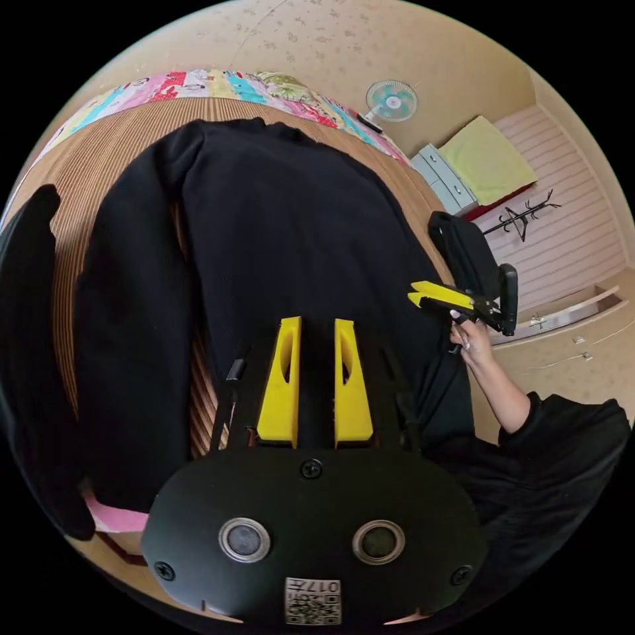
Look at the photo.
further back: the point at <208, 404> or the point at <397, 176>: the point at <397, 176>
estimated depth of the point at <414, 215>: 65.6 centimeters
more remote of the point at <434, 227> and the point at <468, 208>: the point at <468, 208>
